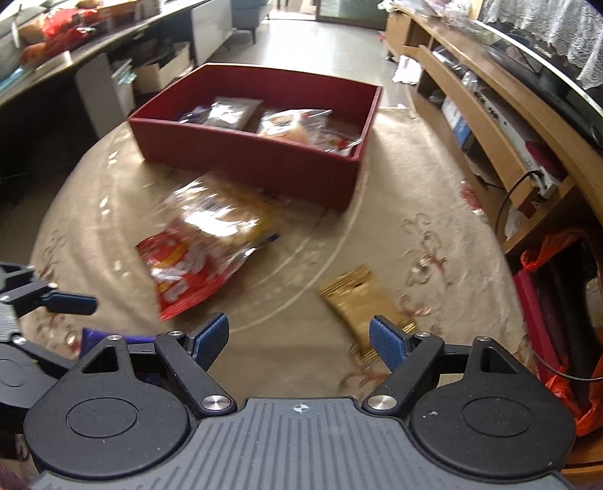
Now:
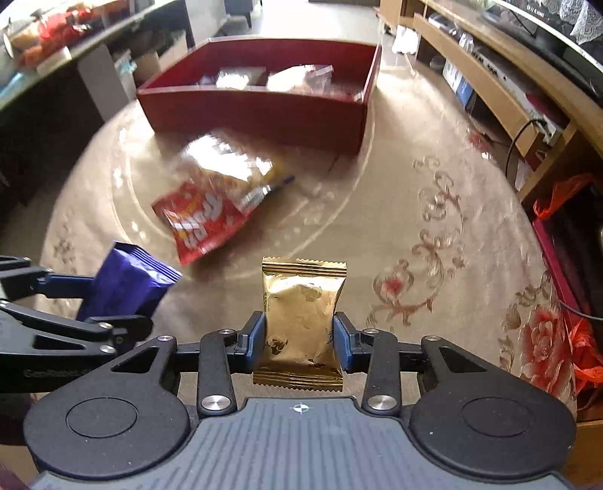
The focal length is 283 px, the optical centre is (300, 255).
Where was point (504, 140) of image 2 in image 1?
[498, 184]
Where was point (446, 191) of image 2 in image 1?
[433, 254]
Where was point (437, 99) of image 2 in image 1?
[434, 147]
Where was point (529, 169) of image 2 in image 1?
[521, 214]
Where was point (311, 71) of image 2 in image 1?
[307, 113]
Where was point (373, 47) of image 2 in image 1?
[374, 88]
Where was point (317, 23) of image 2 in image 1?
[322, 45]
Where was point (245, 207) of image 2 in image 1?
[227, 270]
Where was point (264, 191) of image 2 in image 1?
[247, 253]
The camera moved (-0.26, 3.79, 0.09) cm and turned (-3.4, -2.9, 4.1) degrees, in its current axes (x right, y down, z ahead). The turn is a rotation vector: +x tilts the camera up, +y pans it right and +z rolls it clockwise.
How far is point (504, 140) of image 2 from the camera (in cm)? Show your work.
Same point in image 1: (498, 184)
Lens distortion: too large to triangulate
Estimated depth ≈ 52.3 cm
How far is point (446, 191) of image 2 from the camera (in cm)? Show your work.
Same point in image 1: (433, 254)
Lens distortion: too large to triangulate
Estimated depth ≈ 25.2 cm
